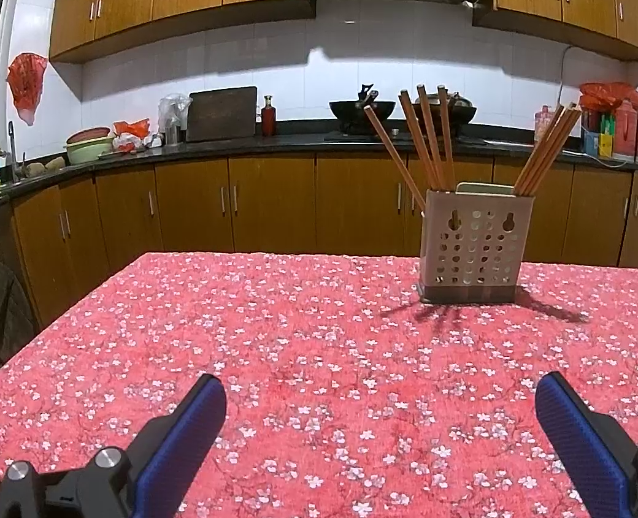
How far is point (x=281, y=168) away from the worktop at pixel (x=322, y=395) (meters)? No need to be exact.
1.3 m
Which of the worktop at pixel (x=322, y=395) and point (x=155, y=438) is at the greater distance from the camera?
the worktop at pixel (x=322, y=395)
Camera-to-point (x=526, y=260) range (meters)? No need to be exact.
1.6 m
Please report the distance between the lens and point (x=176, y=233). (Unit: meters) No need to be exact.
1.7 m
Can you tell how far point (x=176, y=205) is from the camera (meters)? No need to be exact.
1.6 m
